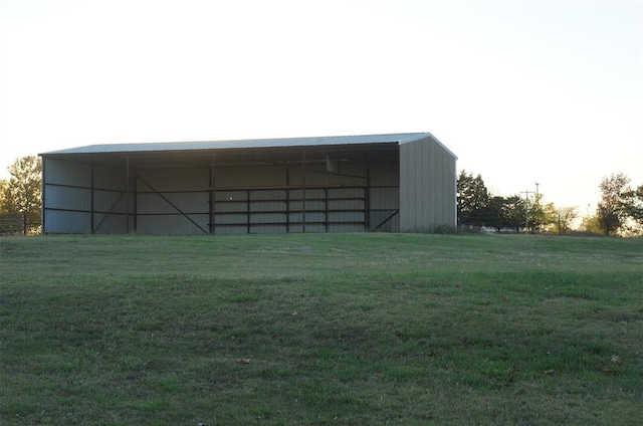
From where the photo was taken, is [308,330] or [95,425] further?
[308,330]

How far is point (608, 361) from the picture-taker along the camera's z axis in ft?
36.1

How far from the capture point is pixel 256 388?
33.3 feet

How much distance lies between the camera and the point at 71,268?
21.0 meters

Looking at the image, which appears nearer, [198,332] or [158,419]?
[158,419]

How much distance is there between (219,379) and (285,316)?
8.95 feet

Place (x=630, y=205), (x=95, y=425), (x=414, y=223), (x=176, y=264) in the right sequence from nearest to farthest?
(x=95, y=425) < (x=176, y=264) < (x=414, y=223) < (x=630, y=205)

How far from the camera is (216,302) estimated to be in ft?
46.4

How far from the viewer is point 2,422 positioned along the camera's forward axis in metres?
9.20

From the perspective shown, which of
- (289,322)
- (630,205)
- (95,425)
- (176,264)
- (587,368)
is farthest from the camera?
(630,205)

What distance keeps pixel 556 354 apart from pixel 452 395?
2.15 meters

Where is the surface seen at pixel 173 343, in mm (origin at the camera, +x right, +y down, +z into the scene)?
(-2117, 1859, 12156)

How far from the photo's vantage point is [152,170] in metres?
54.4

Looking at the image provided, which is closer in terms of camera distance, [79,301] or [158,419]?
[158,419]

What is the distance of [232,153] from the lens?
46312mm

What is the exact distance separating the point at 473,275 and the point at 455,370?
665 cm

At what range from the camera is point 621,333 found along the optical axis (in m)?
12.2

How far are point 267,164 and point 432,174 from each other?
36.7 feet

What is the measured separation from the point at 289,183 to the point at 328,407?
41.8 meters

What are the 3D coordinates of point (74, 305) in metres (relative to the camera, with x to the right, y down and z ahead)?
(-4.12, 1.55, 14.20)

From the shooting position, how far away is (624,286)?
16016mm

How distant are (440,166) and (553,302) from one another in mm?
32162

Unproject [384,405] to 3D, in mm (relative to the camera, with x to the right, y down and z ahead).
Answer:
(699, 2143, 9477)
